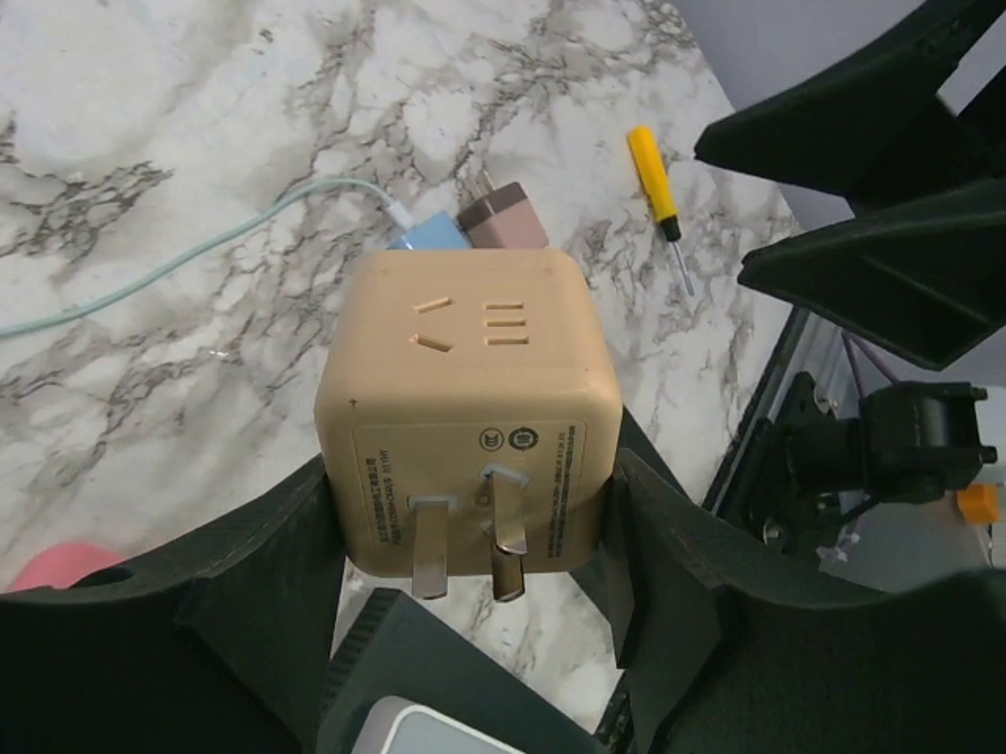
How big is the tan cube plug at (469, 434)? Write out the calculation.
Actual span ≈ 7.1 cm
Opposite edges: (467, 251), (471, 573)
Span in the image = √((471 − 467)² + (573 − 251)²) = 322 px
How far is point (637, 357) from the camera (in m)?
0.463
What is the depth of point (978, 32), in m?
0.218
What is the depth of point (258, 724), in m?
0.089
